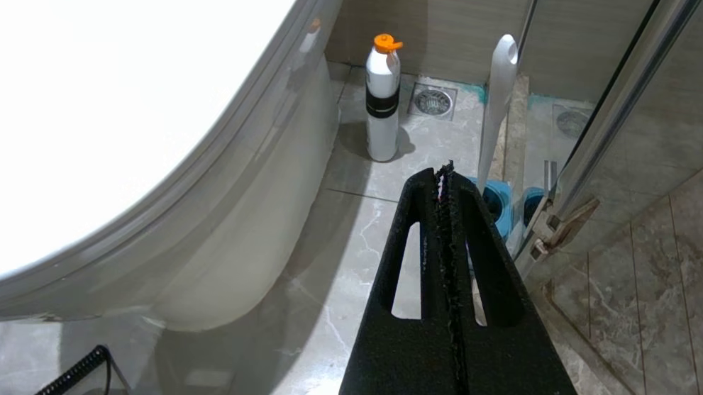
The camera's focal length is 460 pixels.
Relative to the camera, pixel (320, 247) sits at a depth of 0.790 m.
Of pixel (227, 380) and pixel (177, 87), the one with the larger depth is pixel (227, 380).
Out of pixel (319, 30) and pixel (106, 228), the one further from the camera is pixel (319, 30).
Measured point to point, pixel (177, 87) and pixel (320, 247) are 0.425 m apart.
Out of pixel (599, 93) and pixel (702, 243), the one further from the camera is pixel (702, 243).
